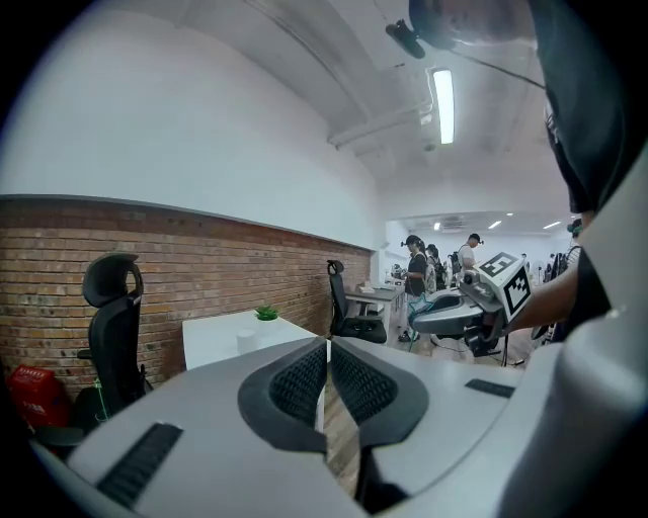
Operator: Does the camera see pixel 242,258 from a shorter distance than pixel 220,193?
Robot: no
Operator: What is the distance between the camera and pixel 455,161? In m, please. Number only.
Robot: 2.153
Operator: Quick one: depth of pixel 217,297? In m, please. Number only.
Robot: 0.937
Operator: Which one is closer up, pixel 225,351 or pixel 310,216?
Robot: pixel 225,351
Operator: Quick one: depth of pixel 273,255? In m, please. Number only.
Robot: 1.343
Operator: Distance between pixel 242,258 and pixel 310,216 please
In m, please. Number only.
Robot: 0.786
